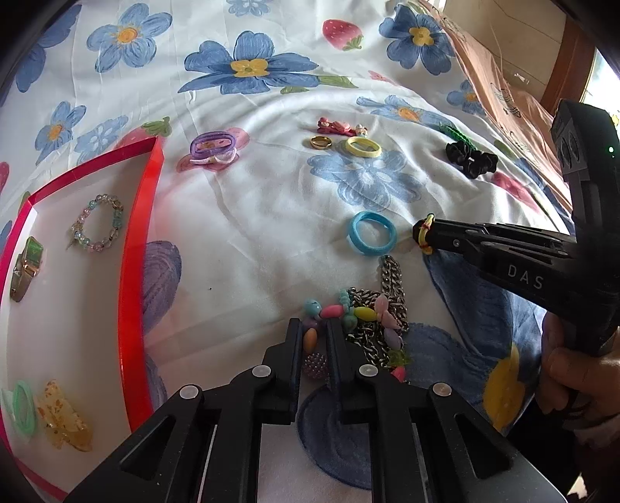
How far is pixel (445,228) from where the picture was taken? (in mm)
Approximately 141 millimetres.

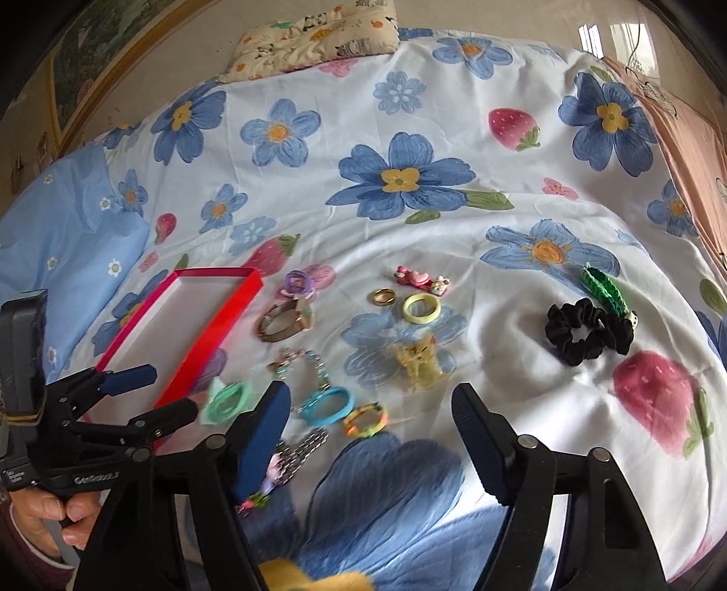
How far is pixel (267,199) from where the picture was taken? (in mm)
Approximately 567 millimetres.

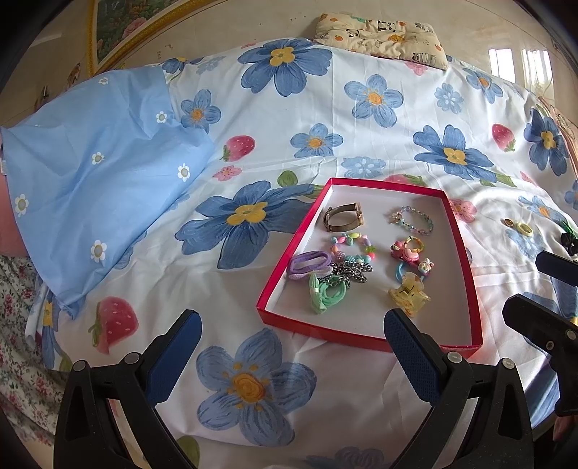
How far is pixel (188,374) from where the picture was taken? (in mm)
Approximately 208 millimetres.

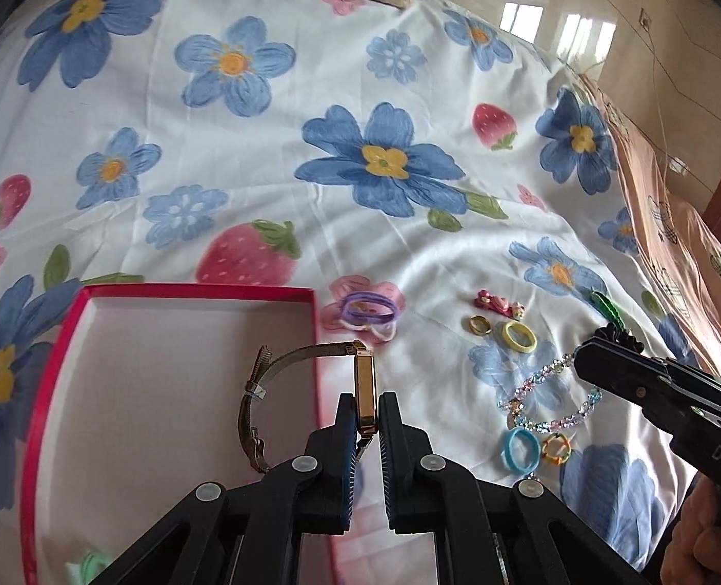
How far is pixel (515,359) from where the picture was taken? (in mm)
Approximately 271 millimetres.

